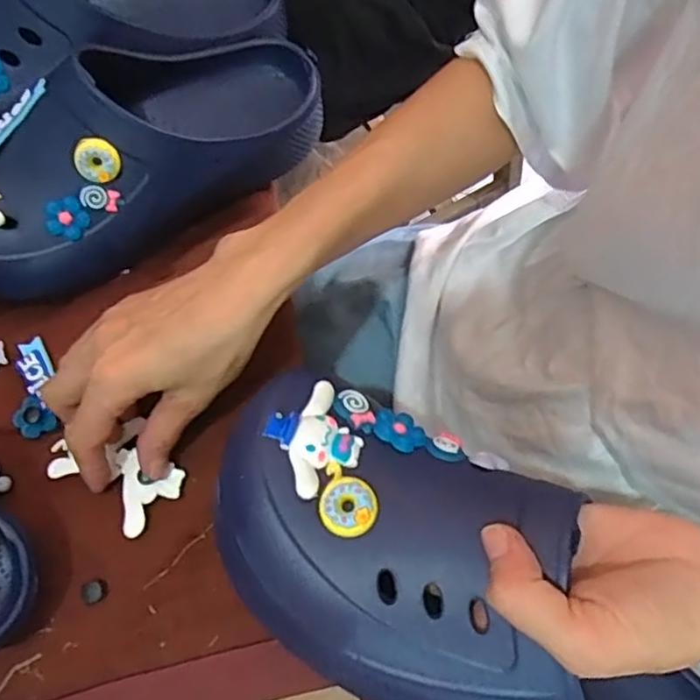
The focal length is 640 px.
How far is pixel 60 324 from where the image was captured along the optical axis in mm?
400

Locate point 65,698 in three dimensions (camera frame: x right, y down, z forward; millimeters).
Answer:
(-145, 178, 324)

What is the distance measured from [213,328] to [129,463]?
0.351 feet

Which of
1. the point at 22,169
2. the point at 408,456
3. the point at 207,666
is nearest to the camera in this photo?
the point at 408,456

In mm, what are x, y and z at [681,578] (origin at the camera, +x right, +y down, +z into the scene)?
(116, 80, 233)

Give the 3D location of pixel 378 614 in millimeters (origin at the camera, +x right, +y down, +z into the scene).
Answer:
(11, 107, 262)

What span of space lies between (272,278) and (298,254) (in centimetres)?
1.9

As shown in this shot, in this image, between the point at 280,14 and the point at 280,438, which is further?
the point at 280,14

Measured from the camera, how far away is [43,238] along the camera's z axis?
0.37 m

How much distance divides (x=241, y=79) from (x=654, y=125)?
0.879 ft

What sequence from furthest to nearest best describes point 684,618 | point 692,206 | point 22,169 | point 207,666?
point 22,169
point 207,666
point 692,206
point 684,618

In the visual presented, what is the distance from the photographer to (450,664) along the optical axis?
25.9 cm

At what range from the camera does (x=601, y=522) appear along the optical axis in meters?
0.27

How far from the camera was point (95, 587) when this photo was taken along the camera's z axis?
0.34m

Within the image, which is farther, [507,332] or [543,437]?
[507,332]

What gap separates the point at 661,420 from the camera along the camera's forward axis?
0.30 metres

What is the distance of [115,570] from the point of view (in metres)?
0.35

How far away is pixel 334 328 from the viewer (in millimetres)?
505

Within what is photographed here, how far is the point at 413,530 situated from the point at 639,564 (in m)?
0.09

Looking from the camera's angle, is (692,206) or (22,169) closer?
(692,206)

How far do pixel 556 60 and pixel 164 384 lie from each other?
0.842 ft

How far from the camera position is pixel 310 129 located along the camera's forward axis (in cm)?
41.9

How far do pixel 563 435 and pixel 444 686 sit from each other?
0.17m
